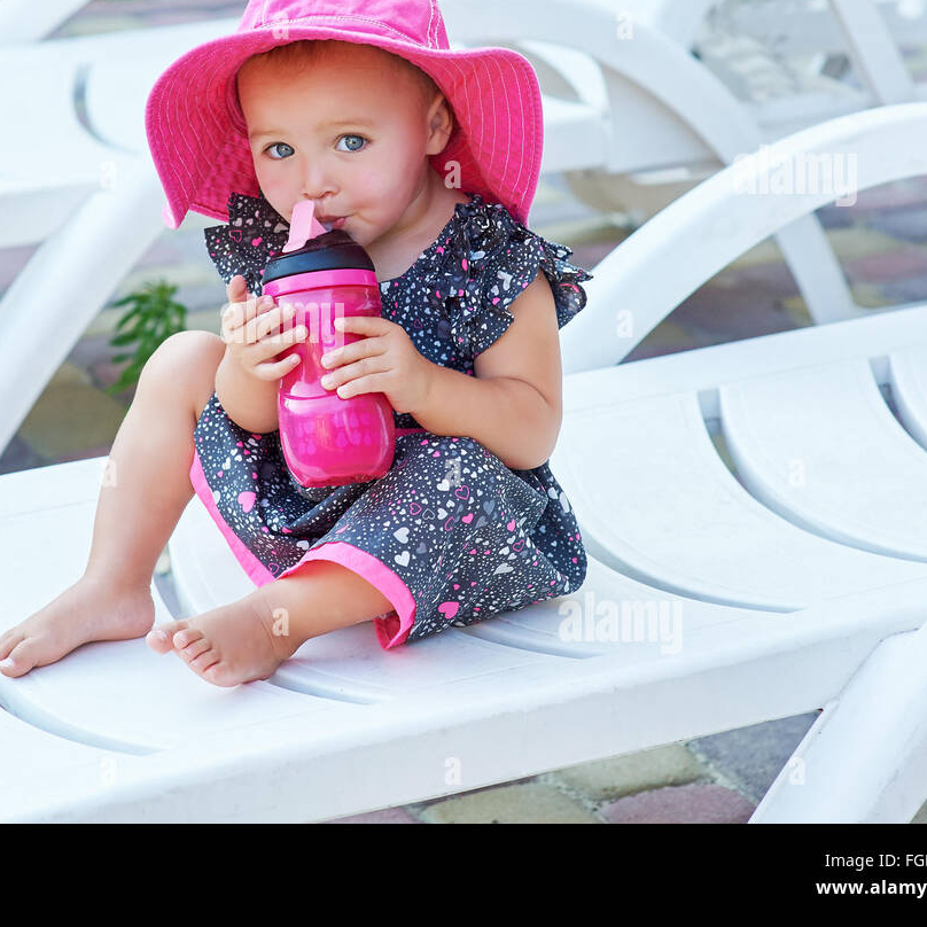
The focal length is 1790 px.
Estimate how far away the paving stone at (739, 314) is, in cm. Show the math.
Endpoints: (663, 325), (783, 305)
Physical size ≈ 23.3 cm
Size in pixels = √((783 − 663)² + (325 − 305)²) = 122 px
Depth = focal length × physical size / size in pixels = 1790 × 23.3 / 122 = 341.9 cm
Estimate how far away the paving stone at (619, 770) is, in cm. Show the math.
Endpoints: (564, 786), (696, 757)
Physical size ≈ 15.9 cm
Size in pixels = √((696 − 564)² + (786 − 757)²) = 135 px
Depth = focal length × physical size / size in pixels = 1790 × 15.9 / 135 = 210.8 cm
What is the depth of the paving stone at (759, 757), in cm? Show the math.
Endpoints: (812, 713), (750, 799)
Physical size ≈ 12.6 cm
Size in pixels = √((812 − 750)² + (799 − 713)²) = 106 px
Depth = focal length × physical size / size in pixels = 1790 × 12.6 / 106 = 212.8 cm
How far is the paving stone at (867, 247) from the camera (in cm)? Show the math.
Endpoints: (837, 255), (898, 243)
Physical size ≈ 13.0 cm
Size in pixels = √((898 − 837)² + (255 − 243)²) = 62 px
Depth = focal length × physical size / size in pixels = 1790 × 13.0 / 62 = 375.3 cm
